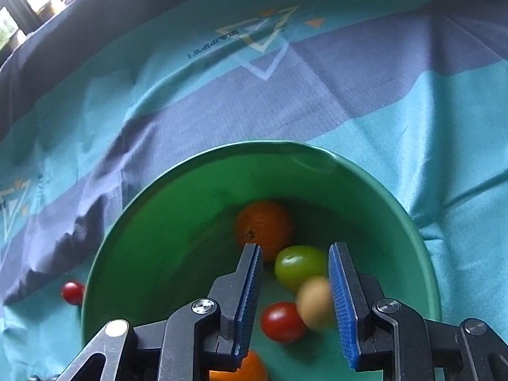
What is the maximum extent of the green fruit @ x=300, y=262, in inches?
1.3 in.

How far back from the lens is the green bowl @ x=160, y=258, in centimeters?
I'd say 20.1 cm.

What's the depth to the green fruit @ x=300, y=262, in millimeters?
174 mm or so.

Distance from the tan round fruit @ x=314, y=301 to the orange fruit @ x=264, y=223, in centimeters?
Approximately 6.1 cm.

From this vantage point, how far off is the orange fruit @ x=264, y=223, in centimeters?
Approximately 19.1 cm.

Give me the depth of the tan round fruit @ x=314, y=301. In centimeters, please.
15.6 cm, roughly.

